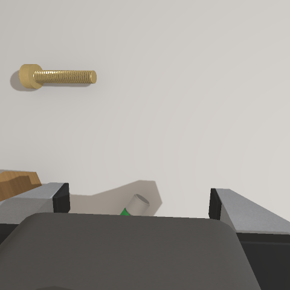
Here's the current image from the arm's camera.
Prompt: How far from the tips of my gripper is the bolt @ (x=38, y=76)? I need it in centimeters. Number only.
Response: 13.1

